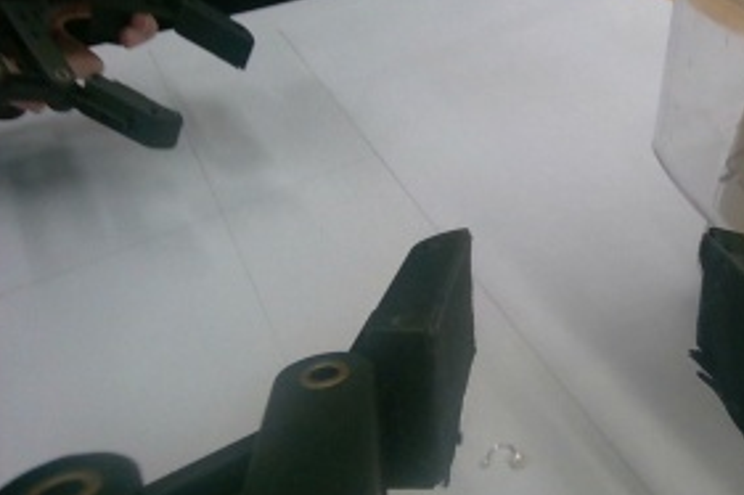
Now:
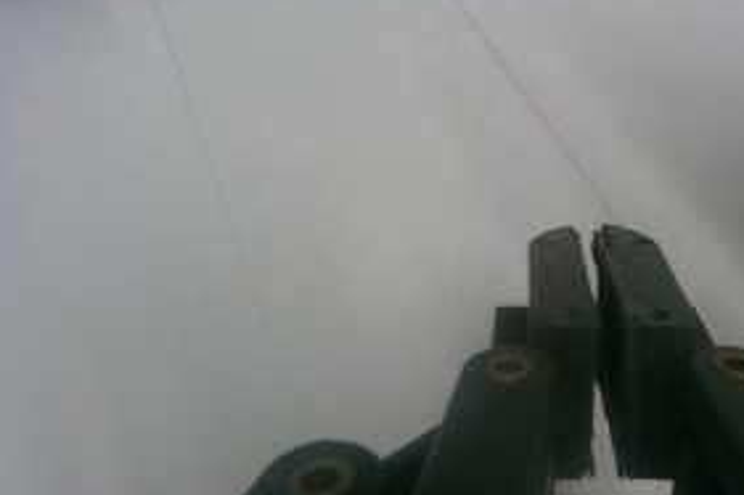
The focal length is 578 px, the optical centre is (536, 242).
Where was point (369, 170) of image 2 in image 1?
hidden
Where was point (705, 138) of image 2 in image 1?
[599, 309]
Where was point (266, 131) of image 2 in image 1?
[315, 323]
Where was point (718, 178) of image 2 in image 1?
[608, 333]
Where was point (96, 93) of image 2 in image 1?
[198, 306]
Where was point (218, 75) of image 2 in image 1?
[280, 288]
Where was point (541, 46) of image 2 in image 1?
[492, 256]
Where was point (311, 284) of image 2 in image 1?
hidden
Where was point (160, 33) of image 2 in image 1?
[239, 263]
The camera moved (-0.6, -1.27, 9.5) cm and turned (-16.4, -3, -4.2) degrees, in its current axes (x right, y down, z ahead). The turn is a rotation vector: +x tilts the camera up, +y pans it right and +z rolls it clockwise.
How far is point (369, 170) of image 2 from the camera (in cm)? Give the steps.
Same point in image 1: hidden, so can't triangulate
Depth ≈ 16.5 cm
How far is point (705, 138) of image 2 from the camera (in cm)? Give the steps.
Same point in image 1: (599, 309)
Lens distortion: small
With the camera's turn undone = (599, 309) rotated by (16.4, 3, 4.2) degrees = (632, 148)
Parallax in x = 632 - 705 = -73 px
Pixels from centre = 632 - 536 = 96 px
Depth = (focal length · move right - pixels from centre · move ahead) / parallax = (578 · (-0.6) - 96 · 9.5) / (-73) = (-346.8 - 912) / (-73) = -1258.8 / (-73) = 17.2 cm
